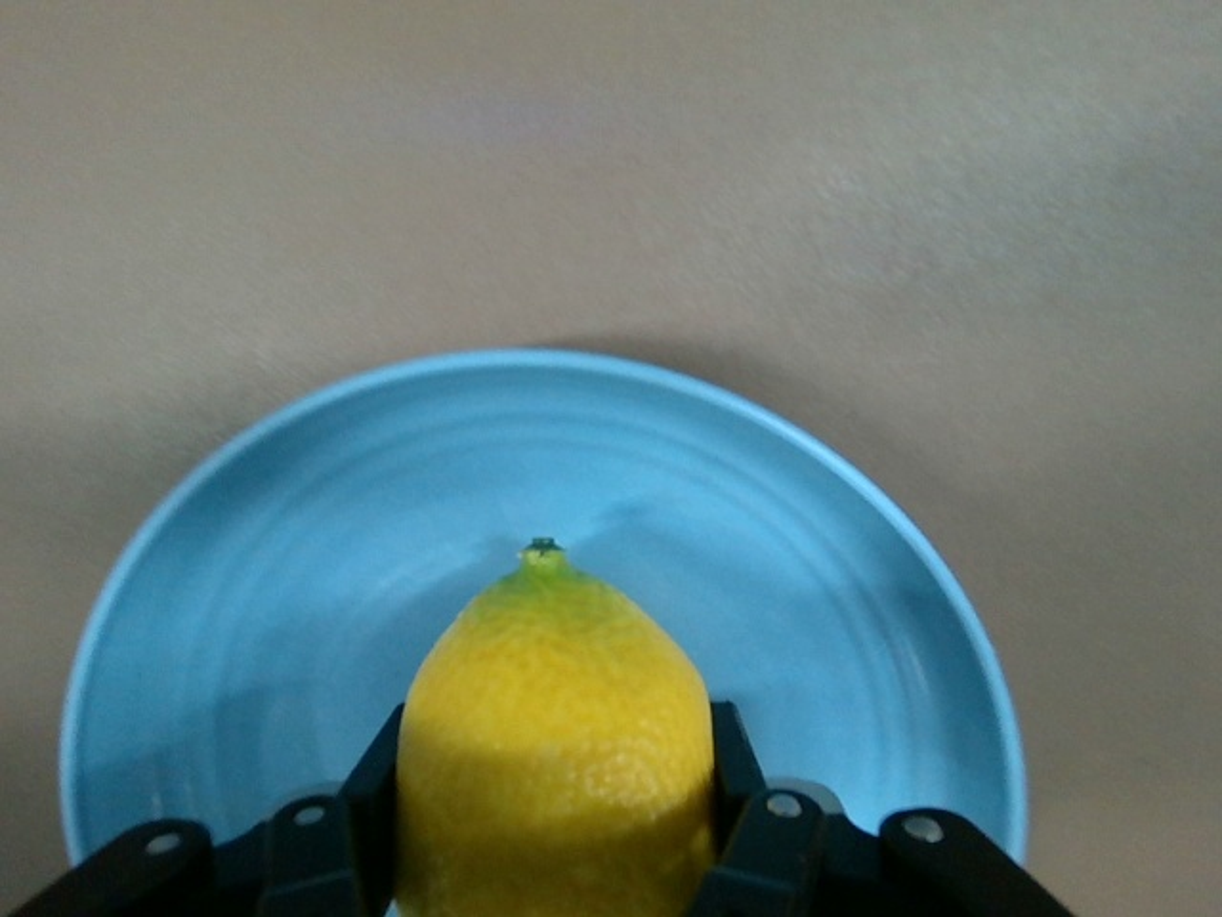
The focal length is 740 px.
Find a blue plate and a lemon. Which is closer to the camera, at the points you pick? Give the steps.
Blue plate: at (273, 610), depth ≈ 16.3 cm
Lemon: at (558, 730), depth ≈ 11.3 cm
Comparison: 11.3 < 16.3
Answer: lemon
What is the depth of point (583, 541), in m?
0.16
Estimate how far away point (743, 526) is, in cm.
15.3
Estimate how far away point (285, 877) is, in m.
0.09
